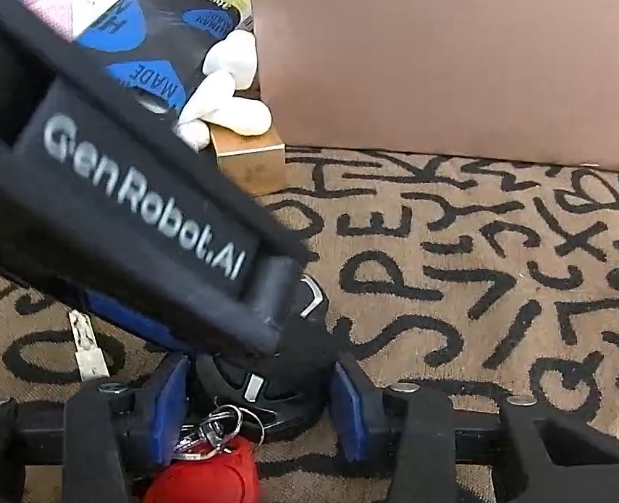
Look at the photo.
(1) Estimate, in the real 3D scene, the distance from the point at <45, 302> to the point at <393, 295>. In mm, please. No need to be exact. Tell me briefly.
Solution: Straight line: 130 millimeters.
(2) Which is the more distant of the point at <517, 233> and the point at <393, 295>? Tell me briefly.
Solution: My answer is the point at <517, 233>.
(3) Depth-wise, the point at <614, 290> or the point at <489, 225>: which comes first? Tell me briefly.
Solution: The point at <614, 290> is closest.
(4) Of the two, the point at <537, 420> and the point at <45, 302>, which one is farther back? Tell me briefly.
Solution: It's the point at <45, 302>.
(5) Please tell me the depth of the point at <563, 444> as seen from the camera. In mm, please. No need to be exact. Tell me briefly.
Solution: About 81 millimeters from the camera.
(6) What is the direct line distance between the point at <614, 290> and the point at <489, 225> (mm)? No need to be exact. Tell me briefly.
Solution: 63 millimeters
